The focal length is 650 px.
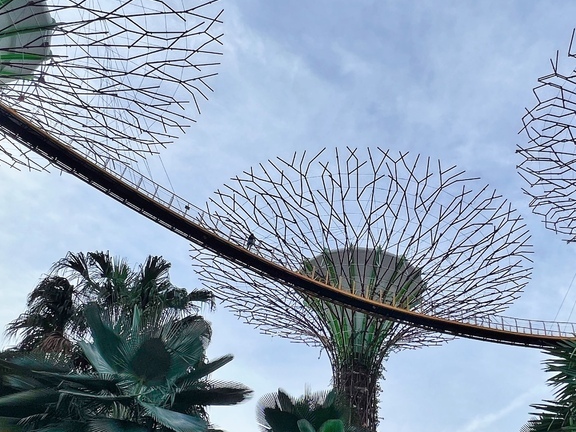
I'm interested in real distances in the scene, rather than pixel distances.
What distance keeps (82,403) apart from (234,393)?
202 cm

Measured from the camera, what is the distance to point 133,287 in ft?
58.9

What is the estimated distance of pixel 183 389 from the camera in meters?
9.23

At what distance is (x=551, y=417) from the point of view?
9.21 meters

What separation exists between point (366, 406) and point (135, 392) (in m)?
11.3

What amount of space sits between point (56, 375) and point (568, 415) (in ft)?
23.6

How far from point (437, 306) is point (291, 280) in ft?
18.9

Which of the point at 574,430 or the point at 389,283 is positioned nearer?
the point at 574,430

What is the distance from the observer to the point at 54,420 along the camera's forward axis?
8974 mm

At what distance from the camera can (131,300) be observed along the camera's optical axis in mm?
17272

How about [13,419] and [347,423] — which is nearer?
[13,419]

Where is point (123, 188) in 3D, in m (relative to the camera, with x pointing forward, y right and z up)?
(15.23, -3.67, 0.62)

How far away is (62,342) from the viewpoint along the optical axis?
1570 cm

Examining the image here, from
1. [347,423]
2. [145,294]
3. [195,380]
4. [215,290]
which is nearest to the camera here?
[195,380]

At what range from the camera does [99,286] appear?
701 inches

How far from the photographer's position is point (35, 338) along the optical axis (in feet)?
53.8

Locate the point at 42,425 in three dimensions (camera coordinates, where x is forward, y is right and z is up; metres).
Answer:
(9.13, -3.24, -2.81)

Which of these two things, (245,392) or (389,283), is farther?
(389,283)

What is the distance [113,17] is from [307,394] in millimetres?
8403

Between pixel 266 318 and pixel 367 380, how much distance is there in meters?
4.96

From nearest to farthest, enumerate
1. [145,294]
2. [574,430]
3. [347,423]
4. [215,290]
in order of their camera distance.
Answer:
[574,430]
[347,423]
[145,294]
[215,290]

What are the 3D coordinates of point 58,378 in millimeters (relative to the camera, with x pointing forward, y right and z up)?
(9403, -3132, -2250)

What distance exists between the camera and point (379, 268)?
67.3 feet
